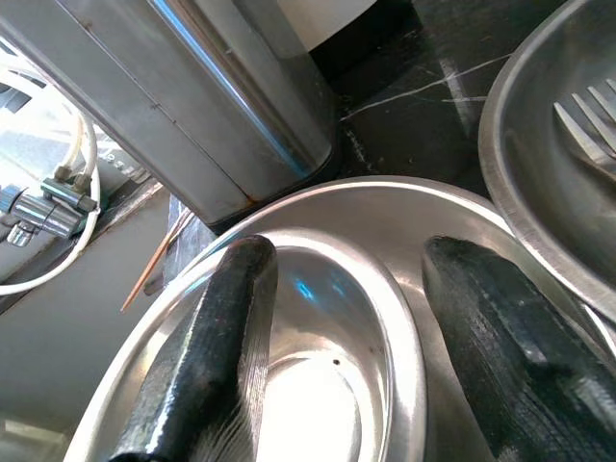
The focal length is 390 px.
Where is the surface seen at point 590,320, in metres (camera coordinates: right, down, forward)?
(0.064, 0.021, 0.085)

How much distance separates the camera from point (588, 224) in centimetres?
11.6

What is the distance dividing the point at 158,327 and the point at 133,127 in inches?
4.32

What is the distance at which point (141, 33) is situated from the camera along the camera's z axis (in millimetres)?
168

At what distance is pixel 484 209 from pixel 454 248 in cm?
4.7

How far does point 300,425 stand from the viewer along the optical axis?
13.9 centimetres

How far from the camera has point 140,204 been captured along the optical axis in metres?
0.426

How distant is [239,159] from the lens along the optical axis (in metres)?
0.211

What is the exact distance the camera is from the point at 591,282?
0.088 m

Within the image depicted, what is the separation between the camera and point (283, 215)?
0.197m

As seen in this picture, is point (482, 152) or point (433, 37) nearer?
point (482, 152)

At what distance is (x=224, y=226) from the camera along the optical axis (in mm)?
252

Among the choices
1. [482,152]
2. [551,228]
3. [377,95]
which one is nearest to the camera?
[551,228]

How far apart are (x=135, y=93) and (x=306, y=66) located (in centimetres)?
10.2

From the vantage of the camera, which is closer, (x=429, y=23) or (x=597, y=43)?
(x=597, y=43)

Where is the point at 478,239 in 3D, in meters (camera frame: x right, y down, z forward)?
(0.059, 0.005, 0.132)

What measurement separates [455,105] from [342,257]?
0.476 ft

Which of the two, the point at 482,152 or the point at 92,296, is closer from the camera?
the point at 482,152

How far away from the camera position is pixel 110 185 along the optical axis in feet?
1.446

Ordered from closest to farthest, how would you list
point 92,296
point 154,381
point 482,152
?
point 154,381 → point 482,152 → point 92,296

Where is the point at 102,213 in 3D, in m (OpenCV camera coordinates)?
(-0.237, -0.015, 0.436)

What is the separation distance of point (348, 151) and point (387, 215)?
90 millimetres

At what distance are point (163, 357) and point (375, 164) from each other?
0.588 feet
